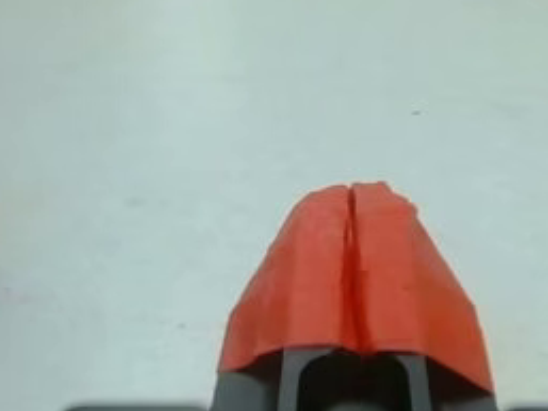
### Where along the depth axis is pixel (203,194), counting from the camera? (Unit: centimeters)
21.4 cm.

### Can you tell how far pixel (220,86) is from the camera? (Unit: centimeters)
Approximately 28.6 cm.

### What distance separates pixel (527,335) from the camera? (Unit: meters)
0.152 m, roughly.

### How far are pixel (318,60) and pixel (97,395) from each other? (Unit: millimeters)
Roughly 209 mm.

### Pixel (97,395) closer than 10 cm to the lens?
no

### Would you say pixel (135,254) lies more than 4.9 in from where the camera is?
yes

